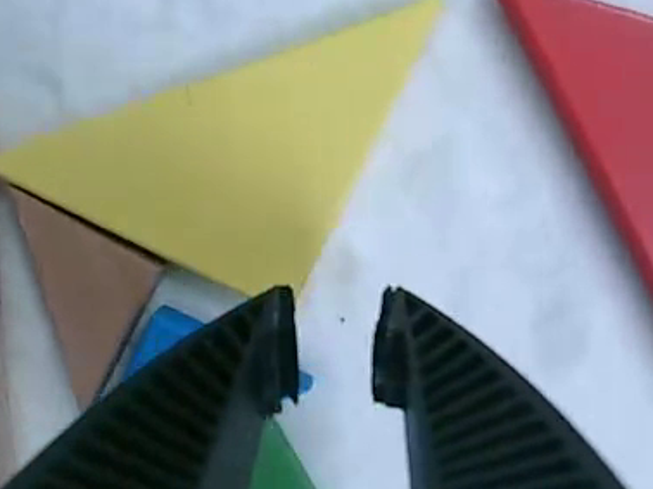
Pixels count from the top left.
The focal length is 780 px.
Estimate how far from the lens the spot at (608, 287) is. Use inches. About 6.3 inches
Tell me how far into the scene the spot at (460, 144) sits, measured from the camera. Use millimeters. About 158 millimeters
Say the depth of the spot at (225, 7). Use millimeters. About 157 millimeters
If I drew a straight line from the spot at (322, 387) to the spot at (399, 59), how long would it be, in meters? About 0.070 meters
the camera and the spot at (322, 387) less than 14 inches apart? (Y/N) Y
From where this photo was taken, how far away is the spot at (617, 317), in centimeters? About 16.0 centimeters
